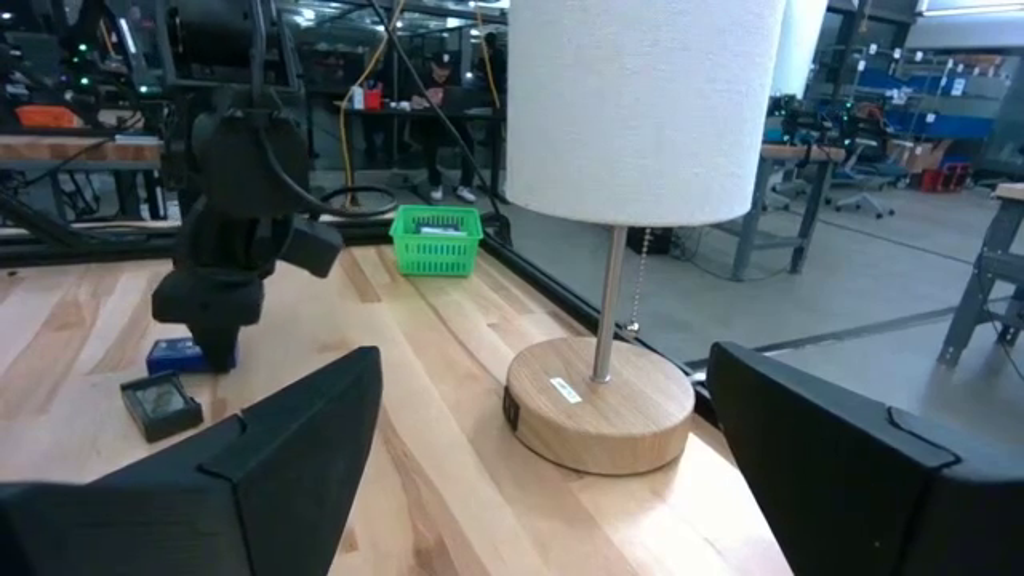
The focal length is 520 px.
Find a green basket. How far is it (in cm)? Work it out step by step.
Pixel: (436, 255)
Edges: (393, 239), (477, 242)
Size in the image = sqrt((477 - 393)^2 + (242 - 239)^2) = 84 px
Actual size ≈ 10.1 cm
Distance = focal length * actual size / size in the image = 520 * 10.1 / 84 = 62.5 cm
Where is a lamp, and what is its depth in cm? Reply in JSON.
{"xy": [642, 77], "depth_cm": 25.1}
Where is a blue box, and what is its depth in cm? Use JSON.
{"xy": [176, 354], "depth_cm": 40.8}
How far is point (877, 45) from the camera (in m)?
4.516
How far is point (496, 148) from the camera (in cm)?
476.4
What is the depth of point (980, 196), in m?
5.562
